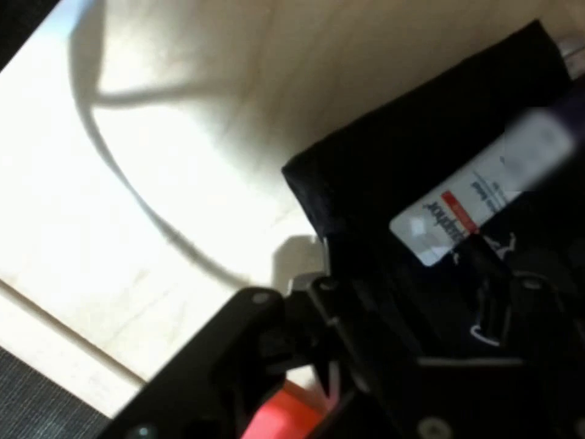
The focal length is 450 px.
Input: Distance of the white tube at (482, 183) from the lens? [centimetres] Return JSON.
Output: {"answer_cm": 13.9}
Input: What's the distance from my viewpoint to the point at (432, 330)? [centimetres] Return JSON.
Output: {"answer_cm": 15.7}
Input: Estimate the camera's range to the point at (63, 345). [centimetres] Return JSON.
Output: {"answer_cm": 17.4}
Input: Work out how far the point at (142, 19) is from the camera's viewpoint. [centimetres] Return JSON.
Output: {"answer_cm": 15.7}
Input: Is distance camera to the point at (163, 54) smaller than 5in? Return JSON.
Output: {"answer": false}
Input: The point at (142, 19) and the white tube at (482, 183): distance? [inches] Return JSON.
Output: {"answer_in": 5.0}
